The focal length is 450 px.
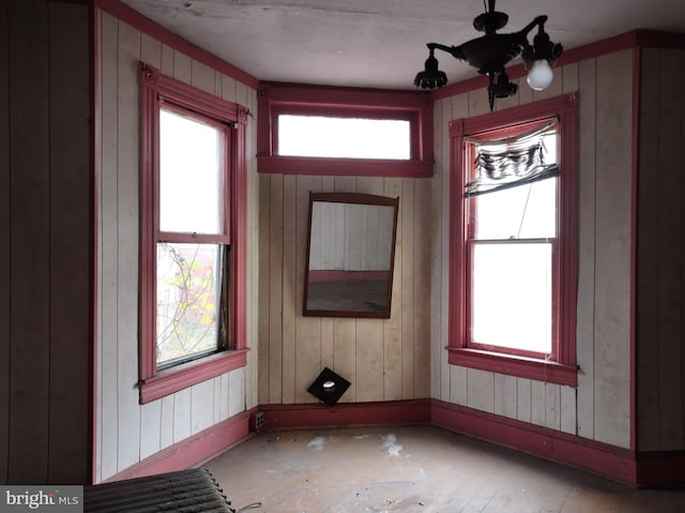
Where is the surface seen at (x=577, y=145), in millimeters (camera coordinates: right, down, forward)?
(1463, -693, 2830)

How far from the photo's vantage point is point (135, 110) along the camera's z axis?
7.97 ft

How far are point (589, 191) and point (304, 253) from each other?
196 cm

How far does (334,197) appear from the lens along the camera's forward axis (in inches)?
135

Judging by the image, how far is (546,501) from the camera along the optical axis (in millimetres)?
2438

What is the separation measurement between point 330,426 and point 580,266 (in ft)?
6.91

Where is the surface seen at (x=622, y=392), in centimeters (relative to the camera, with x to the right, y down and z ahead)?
(163, 79, 265)

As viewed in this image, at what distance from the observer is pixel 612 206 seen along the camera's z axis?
8.82 ft

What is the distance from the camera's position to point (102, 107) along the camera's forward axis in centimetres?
224

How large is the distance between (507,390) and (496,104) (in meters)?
2.01

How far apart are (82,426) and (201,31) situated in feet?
7.25

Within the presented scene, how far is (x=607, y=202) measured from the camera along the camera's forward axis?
8.89 feet

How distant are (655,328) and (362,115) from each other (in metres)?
2.42

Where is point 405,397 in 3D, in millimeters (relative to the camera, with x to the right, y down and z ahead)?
(490, 1106, 3557)

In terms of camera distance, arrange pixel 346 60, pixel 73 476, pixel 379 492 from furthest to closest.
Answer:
pixel 346 60 → pixel 379 492 → pixel 73 476

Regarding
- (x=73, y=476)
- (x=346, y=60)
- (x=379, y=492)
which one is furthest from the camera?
(x=346, y=60)

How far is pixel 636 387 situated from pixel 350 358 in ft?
6.08

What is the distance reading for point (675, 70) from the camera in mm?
2605

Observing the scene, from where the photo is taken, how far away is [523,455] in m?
2.99

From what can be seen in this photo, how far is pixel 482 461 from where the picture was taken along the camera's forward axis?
2.93m

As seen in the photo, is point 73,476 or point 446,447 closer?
point 73,476

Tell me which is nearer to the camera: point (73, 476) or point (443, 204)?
point (73, 476)

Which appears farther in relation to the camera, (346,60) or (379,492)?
(346,60)
